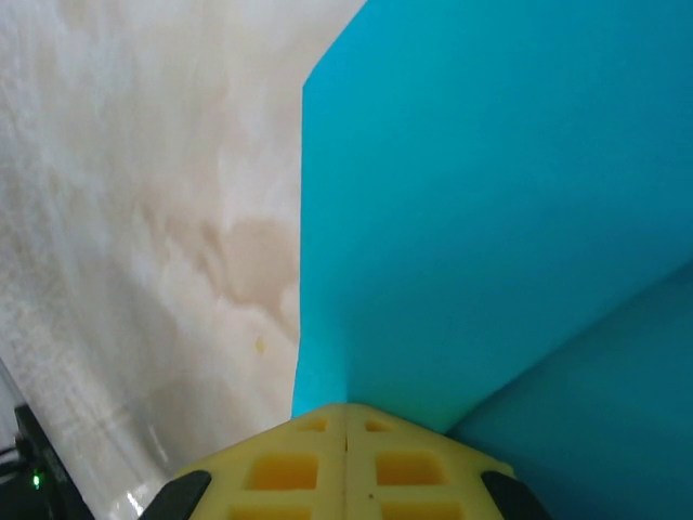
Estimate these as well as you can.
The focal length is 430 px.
farther from lens, point <5, 329> or point <108, 462>	Point <5, 329>.
measured distance point <103, 490> to point <562, 482>	30.2 centimetres.
point <103, 490> depth estimate	27.1 centimetres.
